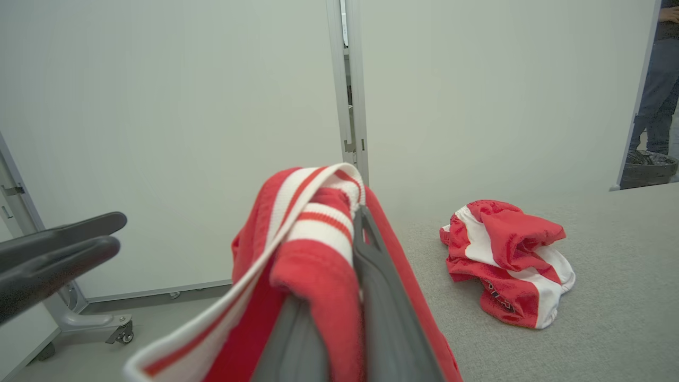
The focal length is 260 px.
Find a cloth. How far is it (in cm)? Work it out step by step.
Position in the image: (498, 239)
Endpoints: (483, 309), (525, 214)
Size in pixels = sqrt((525 - 483)^2 + (309 - 214)^2) = 104 px
Real size ≈ 12.7 cm
Depth = focal length * real size / size in pixels = 260 * 12.7 / 104 = 31.8 cm
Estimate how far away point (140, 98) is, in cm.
68.9
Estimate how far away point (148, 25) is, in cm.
63.8
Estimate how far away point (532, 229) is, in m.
0.30
